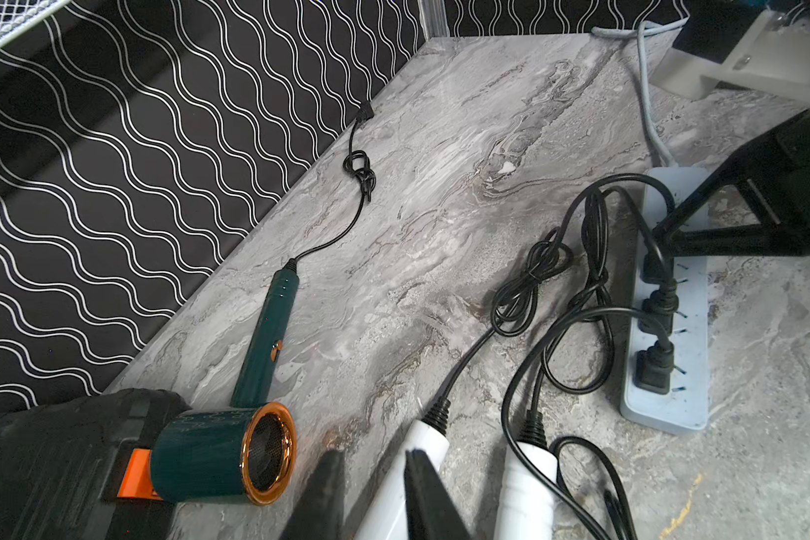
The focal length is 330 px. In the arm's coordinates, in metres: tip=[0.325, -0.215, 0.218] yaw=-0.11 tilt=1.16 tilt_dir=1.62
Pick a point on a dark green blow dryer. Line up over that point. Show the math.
Dark green blow dryer: at (215, 459)
Where the gripper would land: (468, 522)
Error right in the image ≈ -0.181 m
Error up in the image ≈ 0.039 m
Image right, in the arm's axes = (cos(yaw), sin(yaw)) = (cos(-0.11), sin(-0.11)) = (0.994, -0.110)
Image up, in the arm's axes = (-sin(yaw), cos(yaw)) = (0.110, 0.994)
Move = error right × image right + error up × image up = -0.181 × (0.994, -0.110) + 0.039 × (0.110, 0.994) = (-0.176, 0.059) m
New position = tip + move = (0.325, -0.215) + (-0.176, 0.059) = (0.149, -0.156) m
Distance to move = √((-0.176)² + 0.059²) = 0.186 m
Already lined up (within 0.02 m)? 0.186 ≥ 0.02, so no
